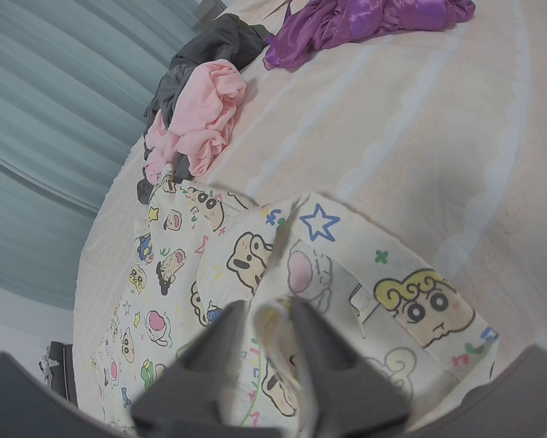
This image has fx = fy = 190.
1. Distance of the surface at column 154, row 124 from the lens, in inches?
11.1 in
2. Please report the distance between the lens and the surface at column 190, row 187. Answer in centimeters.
18.2 cm
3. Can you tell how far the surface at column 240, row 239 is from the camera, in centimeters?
14.2 cm
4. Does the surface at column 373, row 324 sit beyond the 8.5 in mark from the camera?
no
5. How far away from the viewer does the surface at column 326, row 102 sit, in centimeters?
16.7 cm
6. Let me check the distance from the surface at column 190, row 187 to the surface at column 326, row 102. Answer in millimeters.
161 mm
